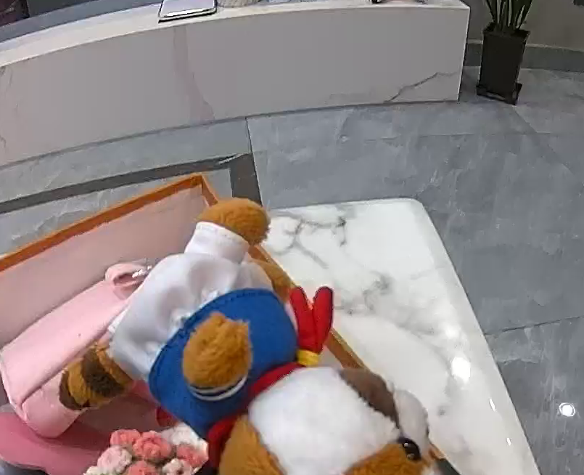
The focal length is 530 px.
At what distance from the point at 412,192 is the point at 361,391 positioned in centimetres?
113.1

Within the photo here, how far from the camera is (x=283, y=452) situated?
94 millimetres

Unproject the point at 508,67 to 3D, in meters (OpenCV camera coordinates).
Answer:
(0.630, -0.532, 1.497)

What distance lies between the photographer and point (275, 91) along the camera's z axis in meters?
1.458

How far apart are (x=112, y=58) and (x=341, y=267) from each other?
1129 millimetres

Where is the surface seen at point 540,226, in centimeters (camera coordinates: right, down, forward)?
(53.5, -3.9, 110.5)

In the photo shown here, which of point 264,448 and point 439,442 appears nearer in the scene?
point 264,448

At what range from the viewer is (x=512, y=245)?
1058 mm

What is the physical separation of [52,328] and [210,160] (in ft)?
3.475

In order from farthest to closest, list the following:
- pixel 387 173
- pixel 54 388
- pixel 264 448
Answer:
pixel 387 173 > pixel 54 388 > pixel 264 448

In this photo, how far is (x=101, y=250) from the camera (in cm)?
33.0

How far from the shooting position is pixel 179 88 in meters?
1.407

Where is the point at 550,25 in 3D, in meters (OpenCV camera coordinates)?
(0.889, -0.797, 1.694)

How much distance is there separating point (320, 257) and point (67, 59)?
3.782 ft

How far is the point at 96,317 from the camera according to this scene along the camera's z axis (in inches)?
11.75

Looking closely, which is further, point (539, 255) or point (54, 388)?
point (539, 255)

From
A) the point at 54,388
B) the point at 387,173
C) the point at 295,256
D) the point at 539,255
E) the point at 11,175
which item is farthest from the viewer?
the point at 11,175

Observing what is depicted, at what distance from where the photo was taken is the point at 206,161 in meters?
1.336

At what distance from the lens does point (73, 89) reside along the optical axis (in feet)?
4.423

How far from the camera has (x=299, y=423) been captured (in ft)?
0.317

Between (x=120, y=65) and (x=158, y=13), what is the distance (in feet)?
0.623

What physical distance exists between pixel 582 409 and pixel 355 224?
571mm

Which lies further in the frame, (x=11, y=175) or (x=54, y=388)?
(x=11, y=175)
